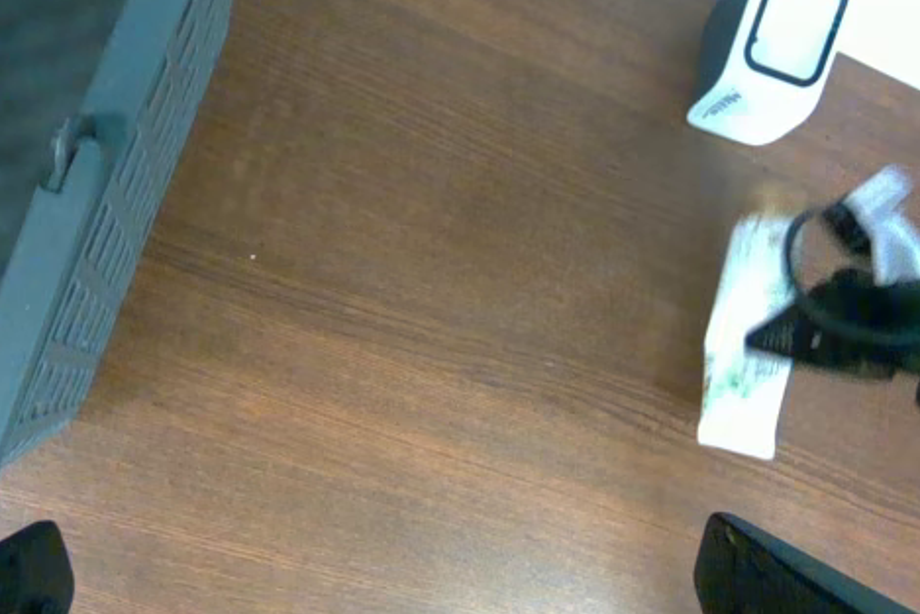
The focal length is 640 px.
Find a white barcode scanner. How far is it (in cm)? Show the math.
Position in the image: (771, 30)
Edge pixels: (704, 39), (828, 69)
Span in pixels = sqrt((828 - 704)^2 + (69 - 39)^2) = 128 px
Actual span ≈ 10.2 cm
Depth = focal length * actual span / span in pixels = 640 * 10.2 / 128 = 51.0 cm
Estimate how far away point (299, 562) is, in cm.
45.7
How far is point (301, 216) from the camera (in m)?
0.49
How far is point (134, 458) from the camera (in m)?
0.44
